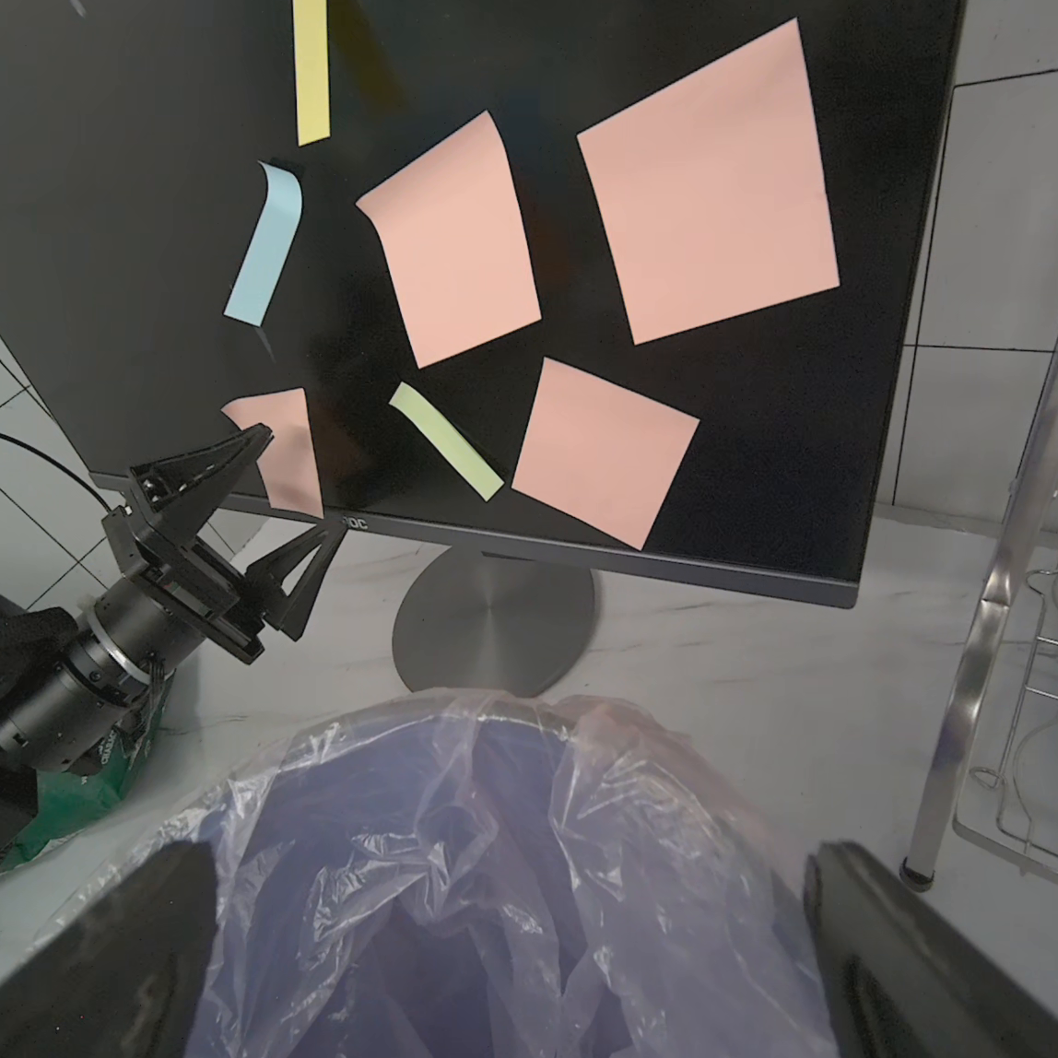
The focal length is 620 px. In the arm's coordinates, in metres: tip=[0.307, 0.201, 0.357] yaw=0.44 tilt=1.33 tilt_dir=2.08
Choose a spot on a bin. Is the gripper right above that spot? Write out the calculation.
Bin: pixel (410, 724)
Where the gripper would land: (626, 1037)
Error right in the image ≈ -0.056 m
Error up in the image ≈ 0.073 m
Image right, in the arm's axes = (cos(yaw), sin(yaw)) = (cos(0.44), sin(0.44)) = (0.905, 0.426)
Image up, in the arm's axes = (-sin(yaw), cos(yaw)) = (-0.426, 0.905)
Move = error right · image right + error up · image up = -0.056 · (0.905, 0.426) + 0.073 · (-0.426, 0.905) = (-0.082, 0.042) m
Target = tip + move = (0.307, 0.201) + (-0.082, 0.042) = (0.225, 0.243) m
Length of the move = √((-0.082)² + 0.042²) = 0.092 m
Lined up (within 0.02 m)? 0.092 ≥ 0.02, so no
